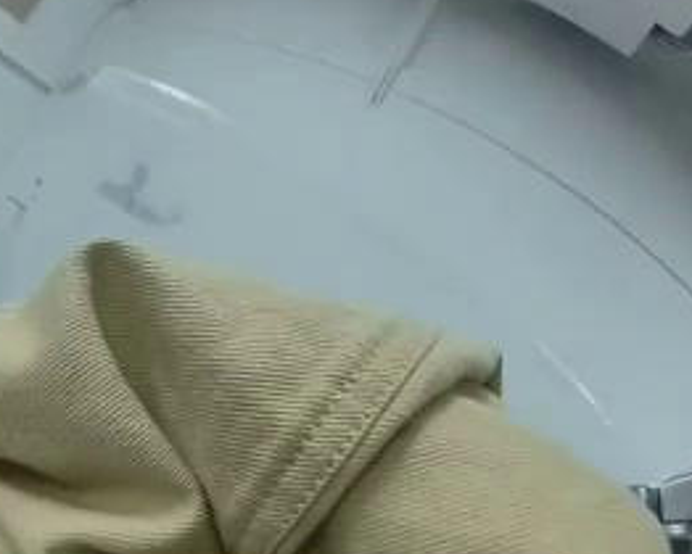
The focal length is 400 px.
> Tell me if pixel [563, 183] is beyond 1 meter from the camera. Reply YES or NO.
YES
> Camera distance of pixel [555, 378], in m?
1.6 meters
> how much deeper in the frame is pixel [202, 98] than pixel [492, 307]
(in m)
0.3 meters
